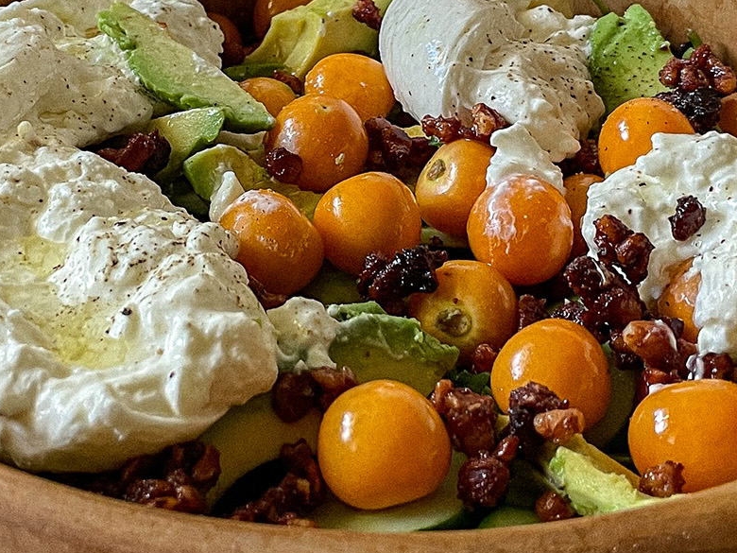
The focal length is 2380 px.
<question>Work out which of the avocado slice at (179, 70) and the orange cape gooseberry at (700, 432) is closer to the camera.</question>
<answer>the orange cape gooseberry</answer>
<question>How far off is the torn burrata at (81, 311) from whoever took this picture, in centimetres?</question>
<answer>approximately 43.9 centimetres</answer>
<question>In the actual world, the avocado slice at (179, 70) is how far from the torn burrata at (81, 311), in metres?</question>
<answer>approximately 0.093 metres</answer>
